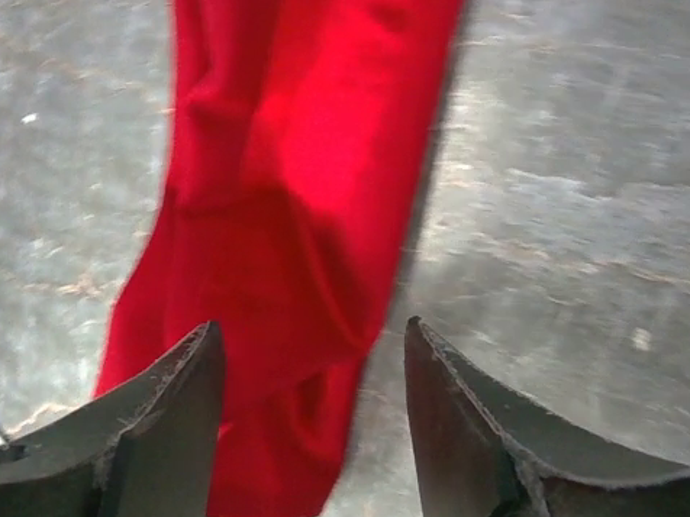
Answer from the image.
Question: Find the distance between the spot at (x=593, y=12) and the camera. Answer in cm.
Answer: about 17.5 cm

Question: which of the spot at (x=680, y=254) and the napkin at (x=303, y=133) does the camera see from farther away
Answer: the napkin at (x=303, y=133)

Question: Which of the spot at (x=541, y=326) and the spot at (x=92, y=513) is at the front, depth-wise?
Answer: the spot at (x=92, y=513)

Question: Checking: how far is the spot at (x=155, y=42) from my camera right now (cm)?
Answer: about 24.6 cm

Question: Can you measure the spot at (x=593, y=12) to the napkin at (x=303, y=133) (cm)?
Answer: about 9.1 cm

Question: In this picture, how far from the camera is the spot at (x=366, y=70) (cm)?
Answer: about 19.4 cm

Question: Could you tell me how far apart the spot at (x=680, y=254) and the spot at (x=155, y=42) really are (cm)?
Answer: about 20.0 cm

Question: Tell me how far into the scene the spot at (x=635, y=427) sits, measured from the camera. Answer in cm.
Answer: about 18.2 cm

